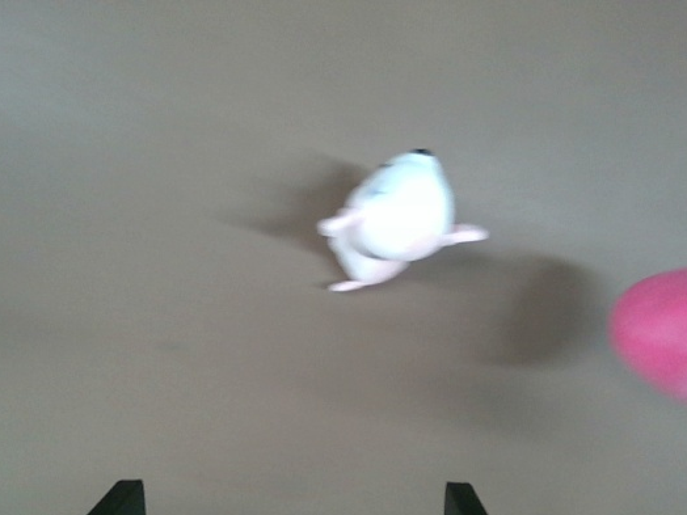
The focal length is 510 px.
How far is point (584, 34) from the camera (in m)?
0.641
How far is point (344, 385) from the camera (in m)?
0.692
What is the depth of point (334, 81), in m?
0.608
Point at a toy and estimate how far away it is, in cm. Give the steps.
Position in the image: (393, 222)
Endpoints: (372, 175), (409, 263)
Apparent span = sqrt((409 - 372)^2 + (263 - 175)^2) = 95 px
True span: about 9.7 cm
Depth = focal length * true span / apparent span = 510 * 9.7 / 95 = 52.1 cm
